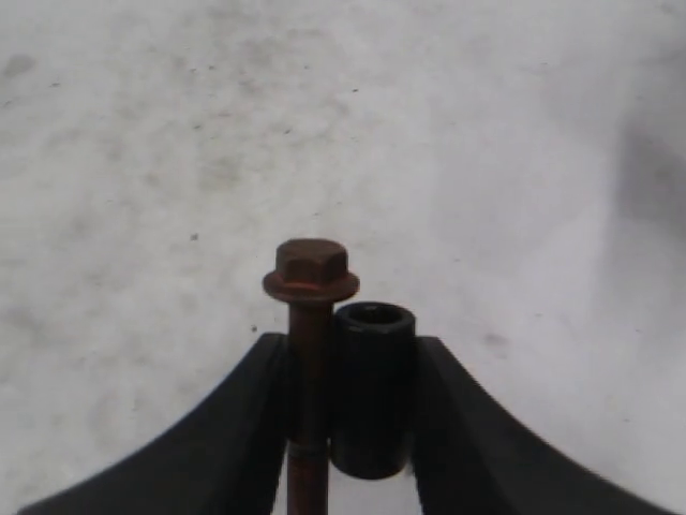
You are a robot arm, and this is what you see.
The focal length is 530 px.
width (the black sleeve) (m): 0.017
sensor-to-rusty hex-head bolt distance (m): 0.108
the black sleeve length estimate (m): 0.037
